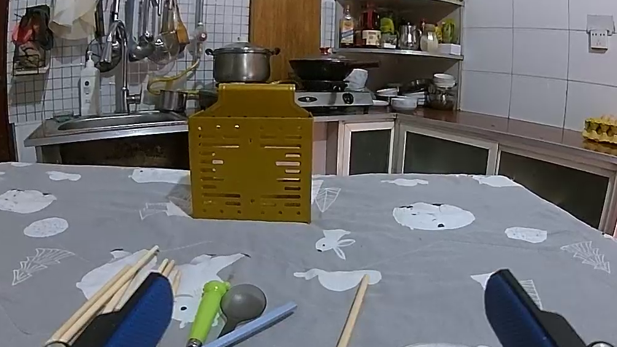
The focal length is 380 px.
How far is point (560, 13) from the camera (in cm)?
149.6
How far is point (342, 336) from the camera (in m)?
0.254
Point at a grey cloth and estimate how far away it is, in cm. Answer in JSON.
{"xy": [449, 250], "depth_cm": 39.3}
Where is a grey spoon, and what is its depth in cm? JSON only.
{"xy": [243, 303], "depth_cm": 27.2}
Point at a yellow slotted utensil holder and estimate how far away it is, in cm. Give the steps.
Position in the image: (252, 158)
Opposite edges: (189, 152), (312, 152)
Span in the image = 312 - 189 = 123 px
Actual span ≈ 15.1 cm
Depth = focal length × actual span / span in the image = 380 × 15.1 / 123 = 46.7 cm
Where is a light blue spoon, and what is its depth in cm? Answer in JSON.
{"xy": [228, 343], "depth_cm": 22.9}
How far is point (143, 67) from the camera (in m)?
1.533
